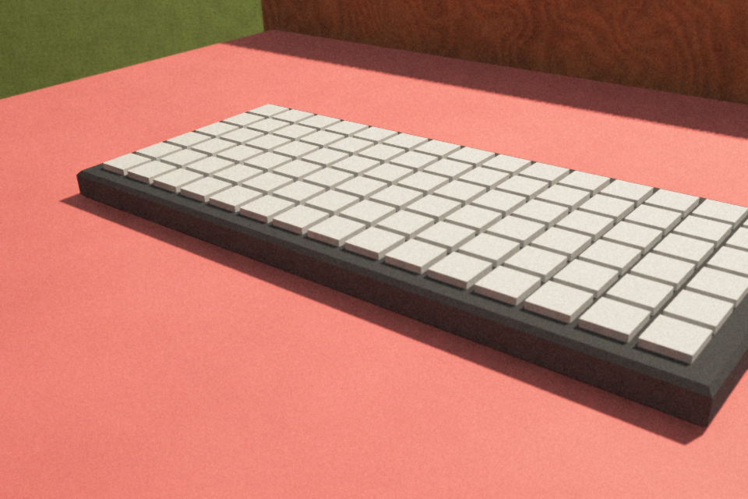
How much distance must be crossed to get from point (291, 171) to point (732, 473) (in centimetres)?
22.8

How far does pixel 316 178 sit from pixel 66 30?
123.75 inches

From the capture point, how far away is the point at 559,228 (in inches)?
12.53

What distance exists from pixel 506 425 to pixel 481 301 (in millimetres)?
49

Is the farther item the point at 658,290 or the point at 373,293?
the point at 373,293

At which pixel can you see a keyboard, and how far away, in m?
(469, 245), 0.305 m

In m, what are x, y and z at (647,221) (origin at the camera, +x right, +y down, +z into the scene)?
(0.104, -0.011, 0.318)

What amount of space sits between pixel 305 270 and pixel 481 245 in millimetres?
67

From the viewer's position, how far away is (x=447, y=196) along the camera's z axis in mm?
347

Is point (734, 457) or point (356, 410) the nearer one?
point (734, 457)

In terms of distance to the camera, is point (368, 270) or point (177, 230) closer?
point (368, 270)

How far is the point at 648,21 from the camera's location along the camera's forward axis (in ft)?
1.687

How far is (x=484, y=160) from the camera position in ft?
1.260

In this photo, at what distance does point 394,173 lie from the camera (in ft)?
1.220

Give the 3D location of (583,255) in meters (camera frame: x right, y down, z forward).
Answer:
(0.074, 0.002, 0.295)

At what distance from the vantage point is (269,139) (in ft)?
1.380

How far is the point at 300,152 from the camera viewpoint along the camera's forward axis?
401mm

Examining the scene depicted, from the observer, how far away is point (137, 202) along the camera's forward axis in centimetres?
37.5
